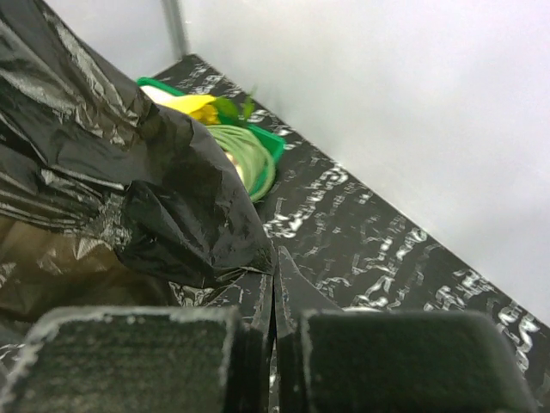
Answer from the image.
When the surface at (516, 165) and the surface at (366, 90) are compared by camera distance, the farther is the surface at (366, 90).
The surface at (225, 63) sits 82 centimetres from the camera.
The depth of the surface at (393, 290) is 64 centimetres.
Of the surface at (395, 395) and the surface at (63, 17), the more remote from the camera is the surface at (63, 17).
